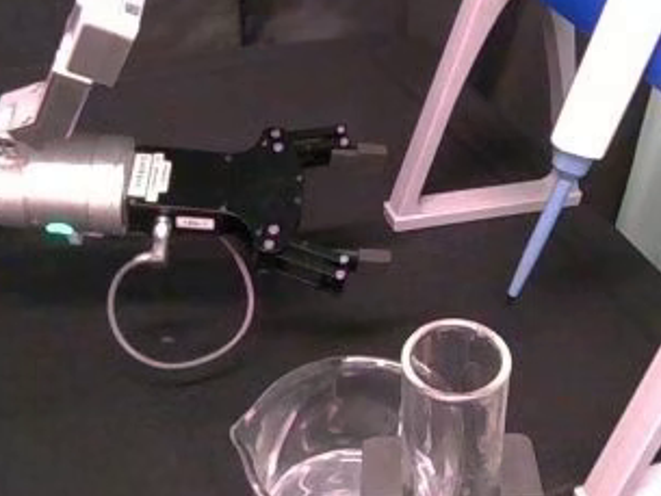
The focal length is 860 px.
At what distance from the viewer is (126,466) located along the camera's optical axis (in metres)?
0.474

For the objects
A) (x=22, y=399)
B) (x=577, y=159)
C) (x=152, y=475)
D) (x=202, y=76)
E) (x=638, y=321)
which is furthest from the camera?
(x=202, y=76)

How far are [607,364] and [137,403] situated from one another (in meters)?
0.294

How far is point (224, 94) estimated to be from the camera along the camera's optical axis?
82.1 centimetres

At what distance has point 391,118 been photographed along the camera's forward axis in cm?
79.1

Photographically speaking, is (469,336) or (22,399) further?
(22,399)

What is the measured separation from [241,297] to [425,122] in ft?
0.594

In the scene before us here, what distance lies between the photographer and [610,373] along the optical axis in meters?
0.543

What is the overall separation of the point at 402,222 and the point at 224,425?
223 millimetres

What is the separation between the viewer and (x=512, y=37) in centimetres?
95.2

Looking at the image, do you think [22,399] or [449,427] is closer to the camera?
[449,427]

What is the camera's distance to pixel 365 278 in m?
0.604

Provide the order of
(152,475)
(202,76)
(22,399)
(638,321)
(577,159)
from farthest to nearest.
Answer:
(202,76)
(638,321)
(22,399)
(152,475)
(577,159)

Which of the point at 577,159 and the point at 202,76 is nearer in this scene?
the point at 577,159

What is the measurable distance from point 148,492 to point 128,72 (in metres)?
0.499

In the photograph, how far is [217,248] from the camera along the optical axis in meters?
0.620

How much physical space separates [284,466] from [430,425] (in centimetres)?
27.5

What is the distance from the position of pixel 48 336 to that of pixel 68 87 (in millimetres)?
206

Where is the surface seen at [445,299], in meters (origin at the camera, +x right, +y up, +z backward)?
(0.080, -0.036, -0.593)

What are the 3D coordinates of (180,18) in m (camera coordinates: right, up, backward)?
(-0.152, 0.236, -0.869)

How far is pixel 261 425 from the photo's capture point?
362 mm

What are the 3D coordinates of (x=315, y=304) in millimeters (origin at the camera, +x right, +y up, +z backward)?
(-9, -37, -580)

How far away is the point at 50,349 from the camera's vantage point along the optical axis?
0.540m
